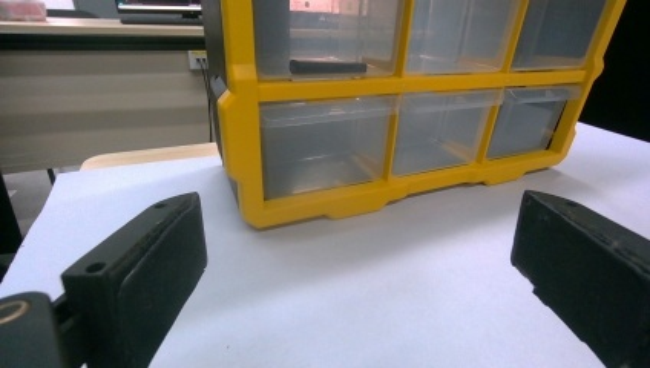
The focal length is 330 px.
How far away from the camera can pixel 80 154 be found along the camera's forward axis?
1258 millimetres

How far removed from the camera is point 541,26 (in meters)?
0.309

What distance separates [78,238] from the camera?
25.9 centimetres

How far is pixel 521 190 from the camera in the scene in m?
0.363

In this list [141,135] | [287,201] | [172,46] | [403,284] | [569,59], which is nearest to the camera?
[403,284]

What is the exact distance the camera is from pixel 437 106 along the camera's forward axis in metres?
0.289

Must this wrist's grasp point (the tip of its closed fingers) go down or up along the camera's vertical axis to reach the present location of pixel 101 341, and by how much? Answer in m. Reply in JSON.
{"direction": "down", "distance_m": 0.021}

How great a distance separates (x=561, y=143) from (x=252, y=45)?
382mm

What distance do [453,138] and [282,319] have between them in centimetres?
24.0

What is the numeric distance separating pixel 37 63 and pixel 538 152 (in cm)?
141.4

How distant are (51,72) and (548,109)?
4.602 feet

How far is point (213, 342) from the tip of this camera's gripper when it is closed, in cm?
13.3

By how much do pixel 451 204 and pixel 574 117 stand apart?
0.195 metres

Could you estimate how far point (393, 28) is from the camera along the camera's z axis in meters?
0.254

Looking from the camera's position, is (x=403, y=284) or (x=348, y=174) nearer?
(x=403, y=284)

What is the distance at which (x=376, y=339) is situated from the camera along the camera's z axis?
19.5cm

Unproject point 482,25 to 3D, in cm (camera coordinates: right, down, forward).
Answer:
(13.4, -13.6, 28.4)

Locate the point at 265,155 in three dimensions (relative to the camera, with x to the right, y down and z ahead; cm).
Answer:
(-4.6, -2.2, 25.6)

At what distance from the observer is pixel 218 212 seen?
0.298 metres

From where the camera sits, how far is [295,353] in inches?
7.27

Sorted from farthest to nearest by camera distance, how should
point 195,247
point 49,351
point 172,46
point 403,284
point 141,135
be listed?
point 141,135 → point 172,46 → point 403,284 → point 195,247 → point 49,351

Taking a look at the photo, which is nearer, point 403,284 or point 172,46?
point 403,284

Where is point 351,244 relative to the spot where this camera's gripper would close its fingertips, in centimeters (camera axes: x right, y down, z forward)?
(1.2, 4.1, 15.5)

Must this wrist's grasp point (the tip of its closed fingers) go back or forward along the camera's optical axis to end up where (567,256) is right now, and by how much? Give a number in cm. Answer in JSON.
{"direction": "back", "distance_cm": 3.8}

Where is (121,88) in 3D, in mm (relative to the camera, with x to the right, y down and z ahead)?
(-744, -351, 1208)

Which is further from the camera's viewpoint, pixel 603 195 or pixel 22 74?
pixel 22 74

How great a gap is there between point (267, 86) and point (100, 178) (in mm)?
232
